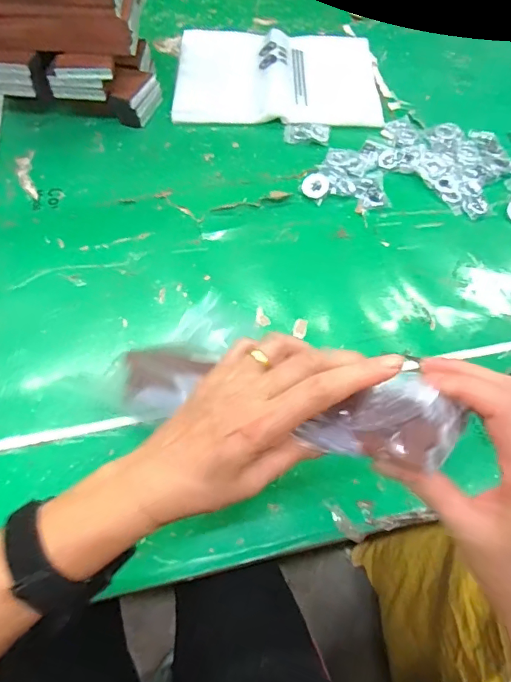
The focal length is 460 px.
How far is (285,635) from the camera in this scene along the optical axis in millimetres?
483

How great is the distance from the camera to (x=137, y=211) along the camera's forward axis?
624 mm

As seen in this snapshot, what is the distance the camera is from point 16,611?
0.813 feet

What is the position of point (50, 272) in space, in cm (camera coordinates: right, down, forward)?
(-25.1, -8.4, 56.4)

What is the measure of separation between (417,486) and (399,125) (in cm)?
61.9

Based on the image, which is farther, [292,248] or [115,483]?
[292,248]

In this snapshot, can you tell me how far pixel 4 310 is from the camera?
1.759 feet

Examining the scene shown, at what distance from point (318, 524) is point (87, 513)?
0.772 ft

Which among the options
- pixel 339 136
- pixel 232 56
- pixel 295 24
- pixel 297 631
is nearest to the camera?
pixel 297 631

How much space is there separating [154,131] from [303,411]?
0.600 m

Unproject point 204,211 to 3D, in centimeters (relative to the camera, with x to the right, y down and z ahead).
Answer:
(-6.9, -17.6, 62.4)

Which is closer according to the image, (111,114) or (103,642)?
(103,642)

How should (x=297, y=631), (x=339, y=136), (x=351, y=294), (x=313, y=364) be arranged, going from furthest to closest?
1. (x=339, y=136)
2. (x=351, y=294)
3. (x=297, y=631)
4. (x=313, y=364)

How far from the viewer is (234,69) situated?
76.2cm

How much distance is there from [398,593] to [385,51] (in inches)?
37.71

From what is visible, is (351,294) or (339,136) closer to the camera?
(351,294)

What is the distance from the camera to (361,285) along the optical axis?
57.7 centimetres

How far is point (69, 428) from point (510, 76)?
897 mm

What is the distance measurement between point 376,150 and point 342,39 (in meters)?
0.302

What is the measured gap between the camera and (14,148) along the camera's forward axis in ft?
2.215

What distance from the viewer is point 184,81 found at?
74.9 cm

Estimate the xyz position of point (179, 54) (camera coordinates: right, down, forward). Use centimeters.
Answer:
(-13.5, -50.9, 81.6)

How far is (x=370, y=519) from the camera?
43.4 cm
